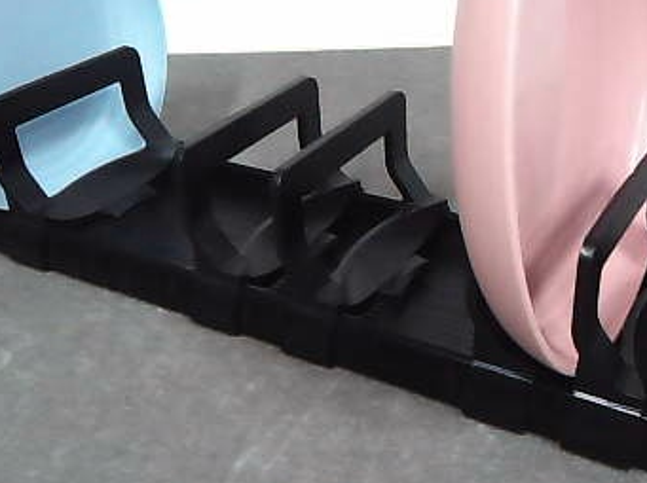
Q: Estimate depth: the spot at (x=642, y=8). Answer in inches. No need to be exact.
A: Around 14 inches
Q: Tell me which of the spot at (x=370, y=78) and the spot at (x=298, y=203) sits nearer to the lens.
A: The spot at (x=298, y=203)
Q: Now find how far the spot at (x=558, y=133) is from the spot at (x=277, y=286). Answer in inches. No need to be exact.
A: Around 5 inches
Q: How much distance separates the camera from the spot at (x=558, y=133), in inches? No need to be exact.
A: Around 14 inches
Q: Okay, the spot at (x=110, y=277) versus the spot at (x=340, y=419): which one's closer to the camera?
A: The spot at (x=340, y=419)
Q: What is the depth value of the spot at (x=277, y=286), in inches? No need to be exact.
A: Around 14 inches
